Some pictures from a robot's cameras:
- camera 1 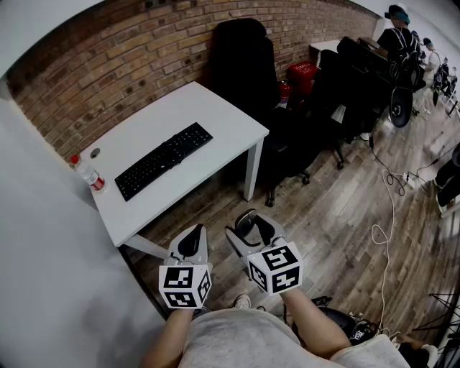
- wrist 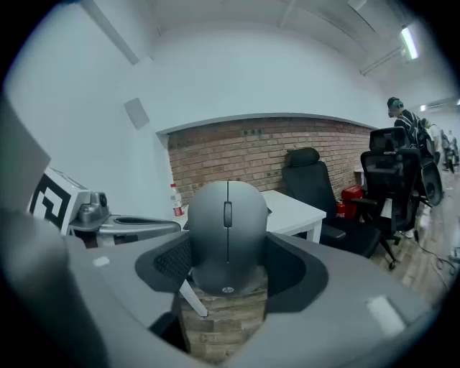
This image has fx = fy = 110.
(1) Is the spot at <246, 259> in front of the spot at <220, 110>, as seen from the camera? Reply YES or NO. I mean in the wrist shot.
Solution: YES
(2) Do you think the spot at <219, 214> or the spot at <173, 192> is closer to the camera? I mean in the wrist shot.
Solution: the spot at <219, 214>
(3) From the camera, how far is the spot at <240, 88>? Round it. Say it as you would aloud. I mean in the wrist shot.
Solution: seventy-four centimetres
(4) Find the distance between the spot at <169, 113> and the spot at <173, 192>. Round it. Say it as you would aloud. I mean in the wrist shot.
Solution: sixty-four centimetres
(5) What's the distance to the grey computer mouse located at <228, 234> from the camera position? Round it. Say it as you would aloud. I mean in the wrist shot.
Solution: seven centimetres
